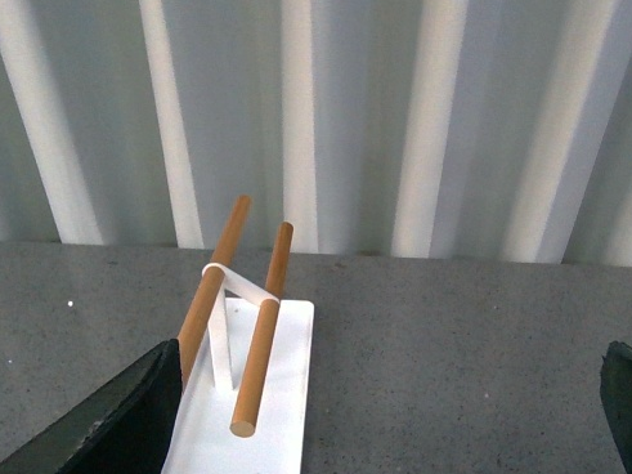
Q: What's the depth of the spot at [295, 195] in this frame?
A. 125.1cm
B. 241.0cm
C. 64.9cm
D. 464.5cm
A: C
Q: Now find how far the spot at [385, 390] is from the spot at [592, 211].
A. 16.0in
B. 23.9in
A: A
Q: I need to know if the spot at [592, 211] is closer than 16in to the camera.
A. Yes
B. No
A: B
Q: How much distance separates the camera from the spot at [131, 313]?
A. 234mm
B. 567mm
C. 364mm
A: B
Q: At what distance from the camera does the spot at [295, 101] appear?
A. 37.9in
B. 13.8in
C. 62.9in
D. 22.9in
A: D
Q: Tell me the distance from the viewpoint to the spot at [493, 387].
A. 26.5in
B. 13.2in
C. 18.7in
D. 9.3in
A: C
